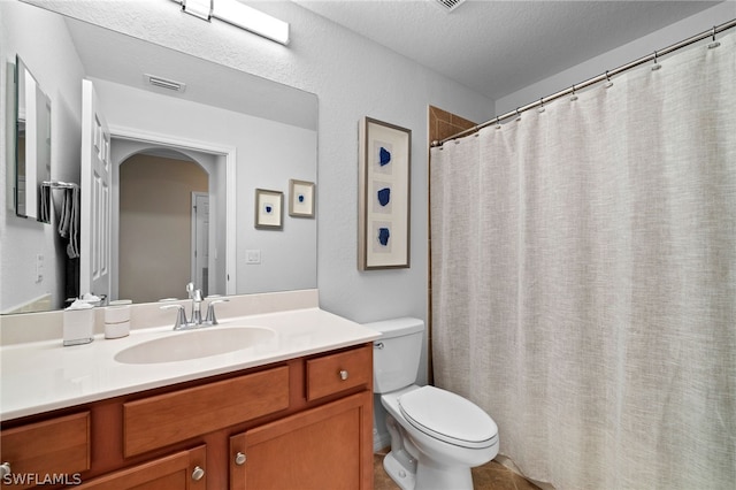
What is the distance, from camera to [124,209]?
1.19 meters

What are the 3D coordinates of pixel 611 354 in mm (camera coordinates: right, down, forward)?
(1015, 458, 1290)

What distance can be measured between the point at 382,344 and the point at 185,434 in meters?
1.01

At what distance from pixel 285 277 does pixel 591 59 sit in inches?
91.2

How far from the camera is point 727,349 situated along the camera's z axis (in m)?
1.04

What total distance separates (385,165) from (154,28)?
119cm

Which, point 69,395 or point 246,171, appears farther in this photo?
point 246,171

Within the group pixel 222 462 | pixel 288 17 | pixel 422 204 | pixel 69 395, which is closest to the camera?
pixel 69 395

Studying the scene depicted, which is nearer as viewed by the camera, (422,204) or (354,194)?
(354,194)

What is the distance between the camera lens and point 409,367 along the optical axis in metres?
1.75

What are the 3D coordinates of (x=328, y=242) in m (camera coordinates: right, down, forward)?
(-0.21, -0.02, 1.65)

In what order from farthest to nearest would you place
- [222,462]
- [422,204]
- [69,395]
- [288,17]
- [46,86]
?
1. [422,204]
2. [288,17]
3. [46,86]
4. [222,462]
5. [69,395]

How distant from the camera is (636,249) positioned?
3.98 ft

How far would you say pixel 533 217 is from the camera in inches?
61.1

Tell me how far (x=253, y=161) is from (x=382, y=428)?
167 centimetres

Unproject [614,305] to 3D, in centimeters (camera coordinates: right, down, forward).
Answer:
(102, 25, 128)

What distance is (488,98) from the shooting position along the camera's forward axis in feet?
8.19

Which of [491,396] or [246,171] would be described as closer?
[246,171]

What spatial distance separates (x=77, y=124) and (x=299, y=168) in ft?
2.68

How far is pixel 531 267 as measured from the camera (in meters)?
1.56

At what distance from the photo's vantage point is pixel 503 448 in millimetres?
1661

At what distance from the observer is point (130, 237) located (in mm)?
1198

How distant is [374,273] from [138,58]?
1432mm
